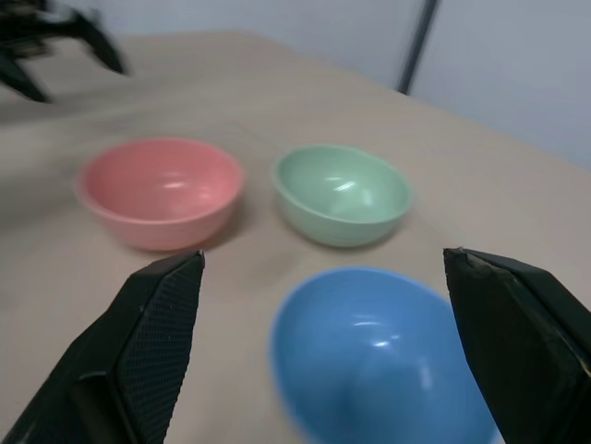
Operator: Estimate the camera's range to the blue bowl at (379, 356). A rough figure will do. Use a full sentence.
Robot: The range from the camera to the blue bowl at (379, 356) is 24 centimeters.
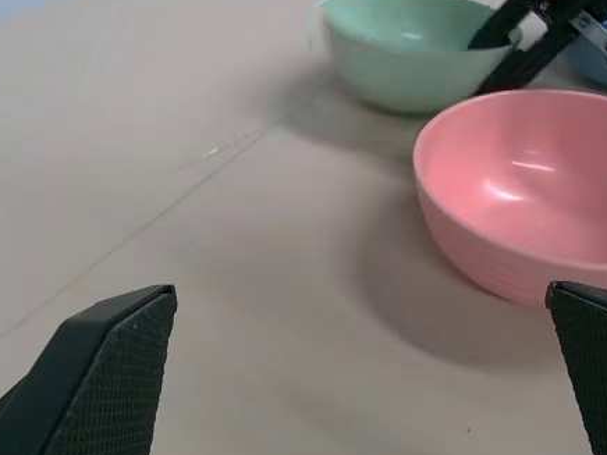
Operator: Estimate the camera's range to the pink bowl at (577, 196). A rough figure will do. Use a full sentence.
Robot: The range from the camera to the pink bowl at (577, 196) is 29 centimeters.
